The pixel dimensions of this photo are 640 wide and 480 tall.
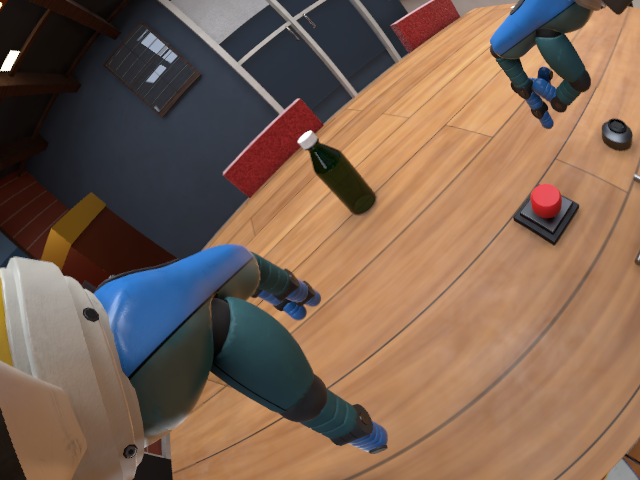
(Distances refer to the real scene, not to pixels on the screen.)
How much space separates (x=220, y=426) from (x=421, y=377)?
39.4 cm

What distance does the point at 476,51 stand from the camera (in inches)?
22.79

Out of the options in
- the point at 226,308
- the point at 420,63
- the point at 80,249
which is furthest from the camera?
the point at 420,63

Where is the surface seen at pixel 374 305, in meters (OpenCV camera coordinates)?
(0.077, 0.093, 0.366)

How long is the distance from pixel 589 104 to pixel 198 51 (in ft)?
10.572

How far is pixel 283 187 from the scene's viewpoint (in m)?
0.835

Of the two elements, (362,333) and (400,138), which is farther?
(400,138)

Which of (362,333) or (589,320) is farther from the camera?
(362,333)

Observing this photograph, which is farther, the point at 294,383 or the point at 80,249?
the point at 80,249

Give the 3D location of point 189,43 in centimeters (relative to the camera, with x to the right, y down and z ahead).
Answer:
(-142.4, -214.5, 211.8)

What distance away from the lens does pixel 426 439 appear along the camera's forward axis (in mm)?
212

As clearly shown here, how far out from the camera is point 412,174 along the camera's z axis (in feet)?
1.546

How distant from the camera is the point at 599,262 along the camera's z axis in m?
0.178

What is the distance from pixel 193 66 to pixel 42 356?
10.658ft

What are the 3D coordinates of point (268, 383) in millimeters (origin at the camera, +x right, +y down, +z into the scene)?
(-17, 47, 78)

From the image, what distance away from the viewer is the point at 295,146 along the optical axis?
958mm

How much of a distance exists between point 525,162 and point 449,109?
266mm

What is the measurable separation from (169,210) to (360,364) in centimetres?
331.7

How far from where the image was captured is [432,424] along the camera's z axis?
219 mm

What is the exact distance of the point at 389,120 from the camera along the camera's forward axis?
2.134ft

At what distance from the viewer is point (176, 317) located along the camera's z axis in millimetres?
60

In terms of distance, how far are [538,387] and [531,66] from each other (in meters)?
0.660

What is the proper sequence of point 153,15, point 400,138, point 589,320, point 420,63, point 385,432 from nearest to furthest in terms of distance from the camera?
point 385,432, point 589,320, point 400,138, point 420,63, point 153,15
